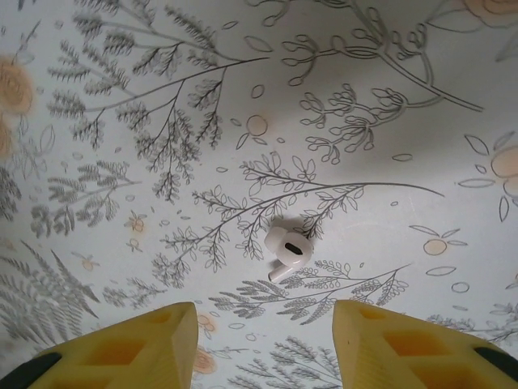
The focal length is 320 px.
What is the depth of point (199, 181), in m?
0.15
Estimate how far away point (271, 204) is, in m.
0.15
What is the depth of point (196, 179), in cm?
15.4
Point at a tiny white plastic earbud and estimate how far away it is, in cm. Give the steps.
Location: (292, 249)
Opposite edges: (275, 254), (312, 250)
Span in the image = sqrt((312 - 275)^2 + (254 - 250)^2) = 37 px
Actual span ≈ 1.7 cm
Depth = focal length * actual span / span in the image = 320 * 1.7 / 37 = 14.7 cm
